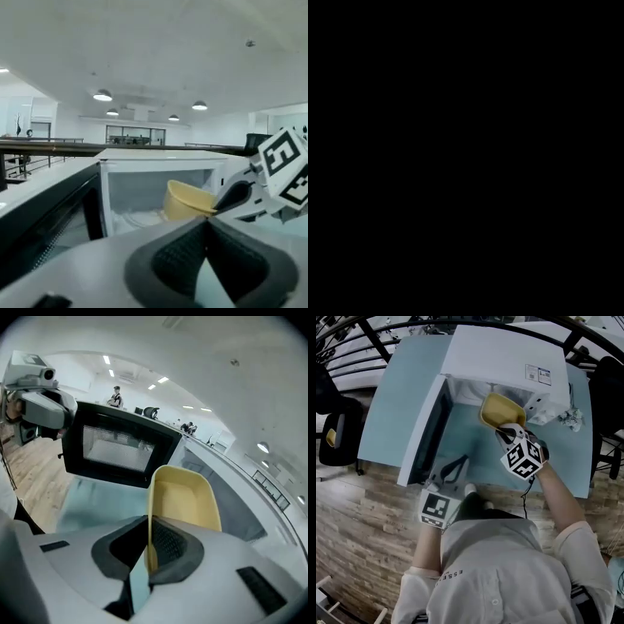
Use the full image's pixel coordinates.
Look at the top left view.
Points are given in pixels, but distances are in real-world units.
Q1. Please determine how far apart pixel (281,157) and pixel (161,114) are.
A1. ~6.61 meters

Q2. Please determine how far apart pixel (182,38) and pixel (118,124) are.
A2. ~4.74 meters

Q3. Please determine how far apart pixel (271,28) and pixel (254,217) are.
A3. ~3.66 meters

